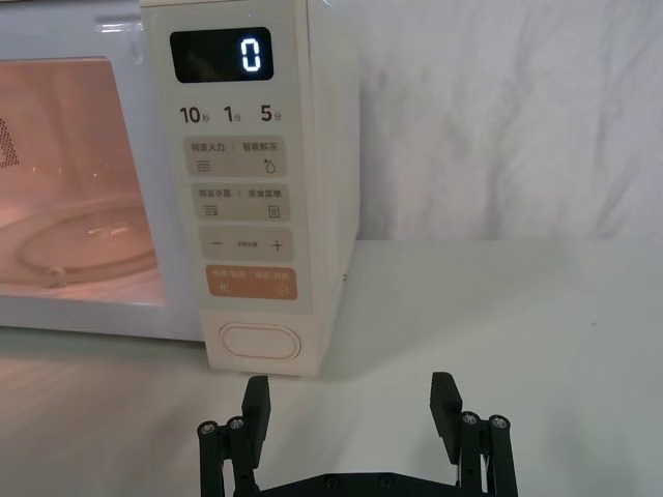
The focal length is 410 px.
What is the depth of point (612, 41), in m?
0.479
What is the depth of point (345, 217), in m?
0.385
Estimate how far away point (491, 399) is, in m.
0.280
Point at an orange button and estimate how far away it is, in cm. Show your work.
Pixel: (252, 283)
Edge pixels: (208, 280), (297, 283)
Apparent size = √((297 − 208)² + (283 − 280)²) = 89 px
Real size ≈ 5.8 cm
Distance from the camera = focal length × real size ÷ apparent size = 410 × 5.8 ÷ 89 = 26.7 cm
